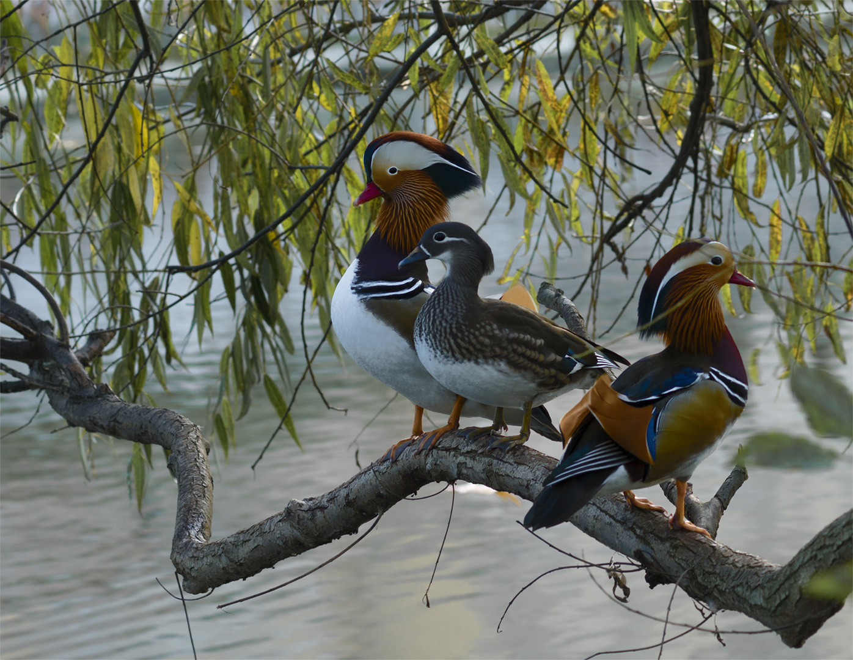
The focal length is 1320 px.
- How much jaw opening does the green leaf at <786, 452> require? Round it.
- 2cm
- What is the longest measurement of the green leaf at <786, 452>? Round it.
- It measures roughly 6cm.
- The green leaf at <786, 452> is how far from the camera? Round it.
- It's 92cm away.
